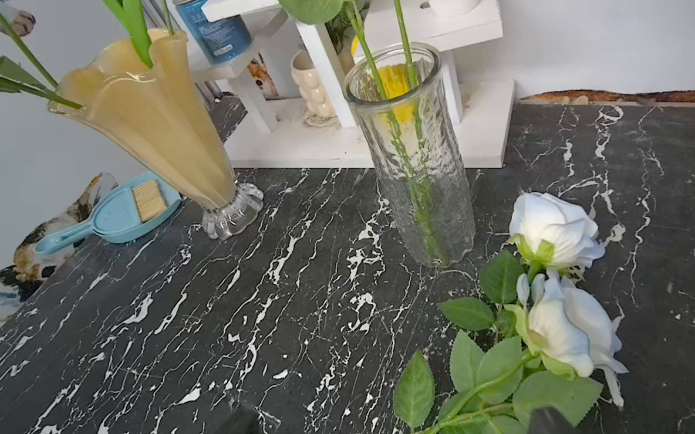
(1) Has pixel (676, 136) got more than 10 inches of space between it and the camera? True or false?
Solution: True
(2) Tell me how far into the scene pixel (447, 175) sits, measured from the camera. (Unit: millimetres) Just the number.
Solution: 330
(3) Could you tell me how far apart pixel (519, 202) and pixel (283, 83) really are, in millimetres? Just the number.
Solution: 561
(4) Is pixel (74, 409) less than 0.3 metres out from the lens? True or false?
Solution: False
